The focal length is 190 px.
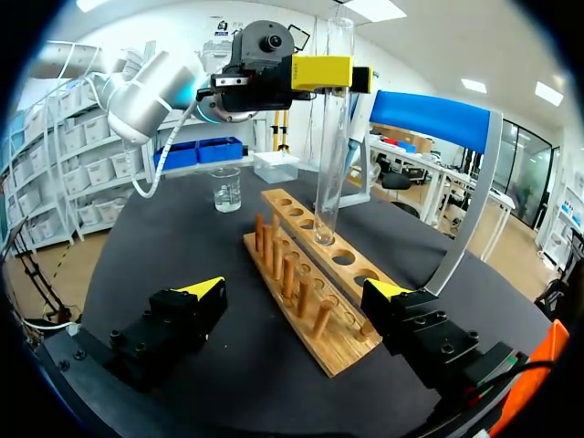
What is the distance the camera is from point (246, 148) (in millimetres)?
1823

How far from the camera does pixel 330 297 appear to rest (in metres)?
0.208

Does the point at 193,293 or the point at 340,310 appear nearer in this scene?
the point at 193,293

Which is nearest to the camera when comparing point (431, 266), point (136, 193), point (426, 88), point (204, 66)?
point (431, 266)

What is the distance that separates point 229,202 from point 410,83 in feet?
15.787

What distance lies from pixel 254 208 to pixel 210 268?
0.190 metres

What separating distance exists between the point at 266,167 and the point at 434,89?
6.097m

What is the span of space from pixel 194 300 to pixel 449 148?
6.243 meters

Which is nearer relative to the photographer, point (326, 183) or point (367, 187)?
point (326, 183)

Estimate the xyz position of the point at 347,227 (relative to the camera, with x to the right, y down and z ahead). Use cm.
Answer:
(10.0, 2.8, 36.5)

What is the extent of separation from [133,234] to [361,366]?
44.5 cm

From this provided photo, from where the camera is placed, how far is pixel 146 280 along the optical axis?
20.6cm

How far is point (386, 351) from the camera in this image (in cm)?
14.9

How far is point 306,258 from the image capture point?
267mm

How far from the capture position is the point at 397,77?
2.826m

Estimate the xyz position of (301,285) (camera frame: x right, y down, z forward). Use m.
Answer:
(0.005, 0.061, 0.155)

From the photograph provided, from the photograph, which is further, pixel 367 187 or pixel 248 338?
pixel 367 187

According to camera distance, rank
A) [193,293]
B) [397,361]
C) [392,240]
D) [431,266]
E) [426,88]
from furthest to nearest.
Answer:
[426,88], [392,240], [431,266], [397,361], [193,293]

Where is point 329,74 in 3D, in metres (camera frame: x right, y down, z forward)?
(0.021, -0.085, 0.094)

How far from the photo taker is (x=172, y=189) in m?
0.495

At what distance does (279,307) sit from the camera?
7.95 inches

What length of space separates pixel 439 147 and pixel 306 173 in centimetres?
581.3

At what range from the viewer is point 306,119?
7.949 ft
